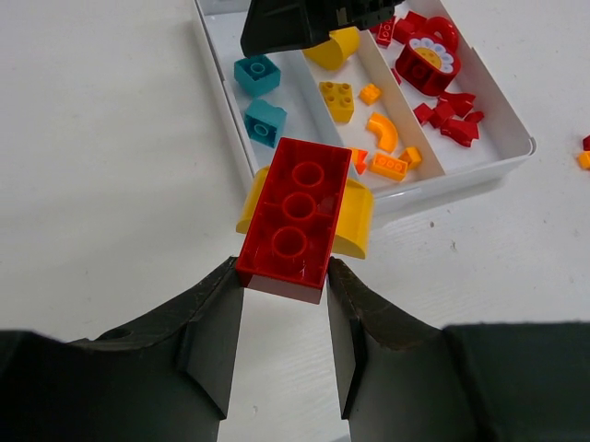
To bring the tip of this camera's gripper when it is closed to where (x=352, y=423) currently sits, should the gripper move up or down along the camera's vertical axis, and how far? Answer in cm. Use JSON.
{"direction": "down", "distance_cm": 2.8}

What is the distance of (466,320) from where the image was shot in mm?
306

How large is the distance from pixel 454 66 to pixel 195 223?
0.297 metres

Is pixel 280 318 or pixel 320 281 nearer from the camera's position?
pixel 320 281

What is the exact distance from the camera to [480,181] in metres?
0.354

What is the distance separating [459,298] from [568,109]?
28.9 cm

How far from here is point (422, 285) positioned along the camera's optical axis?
312mm

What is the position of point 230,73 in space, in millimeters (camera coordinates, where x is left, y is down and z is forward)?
(67, -151, 354)

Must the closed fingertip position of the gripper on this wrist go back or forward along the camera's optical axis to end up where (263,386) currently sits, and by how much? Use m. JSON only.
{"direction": "forward", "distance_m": 0.114}

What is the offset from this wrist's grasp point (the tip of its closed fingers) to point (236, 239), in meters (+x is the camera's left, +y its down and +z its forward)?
(0.045, -0.005, 0.151)

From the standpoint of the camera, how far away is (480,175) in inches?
13.15

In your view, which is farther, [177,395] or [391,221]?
[391,221]

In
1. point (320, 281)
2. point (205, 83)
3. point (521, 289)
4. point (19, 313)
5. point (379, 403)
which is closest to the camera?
point (379, 403)

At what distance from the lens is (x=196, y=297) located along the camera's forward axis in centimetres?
10.0

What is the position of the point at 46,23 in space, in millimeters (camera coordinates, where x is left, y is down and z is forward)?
(244, -197, 347)

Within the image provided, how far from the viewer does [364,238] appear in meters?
0.163

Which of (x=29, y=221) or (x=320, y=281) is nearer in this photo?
(x=320, y=281)

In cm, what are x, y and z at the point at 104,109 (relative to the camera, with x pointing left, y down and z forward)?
(17.5, -10.6, 32.4)

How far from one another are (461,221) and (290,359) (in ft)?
0.669

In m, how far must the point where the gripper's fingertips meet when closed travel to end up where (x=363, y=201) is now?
0.050

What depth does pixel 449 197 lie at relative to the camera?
13.68 inches

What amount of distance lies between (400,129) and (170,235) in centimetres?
23.6

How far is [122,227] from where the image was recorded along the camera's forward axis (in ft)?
0.947

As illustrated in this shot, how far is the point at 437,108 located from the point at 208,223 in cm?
25.2

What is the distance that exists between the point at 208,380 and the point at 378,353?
0.186 feet

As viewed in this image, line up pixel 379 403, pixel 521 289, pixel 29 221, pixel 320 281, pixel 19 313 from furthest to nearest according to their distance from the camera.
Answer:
1. pixel 521 289
2. pixel 29 221
3. pixel 19 313
4. pixel 320 281
5. pixel 379 403

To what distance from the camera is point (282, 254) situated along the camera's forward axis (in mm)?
129
